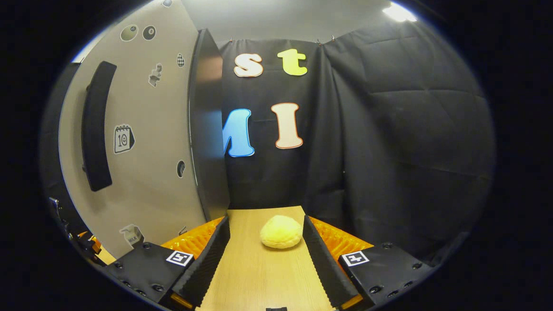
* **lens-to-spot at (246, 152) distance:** 854 mm
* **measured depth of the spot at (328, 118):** 876 mm
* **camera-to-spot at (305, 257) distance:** 437 mm
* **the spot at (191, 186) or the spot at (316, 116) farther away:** the spot at (316, 116)
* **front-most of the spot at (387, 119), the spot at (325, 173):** the spot at (387, 119)
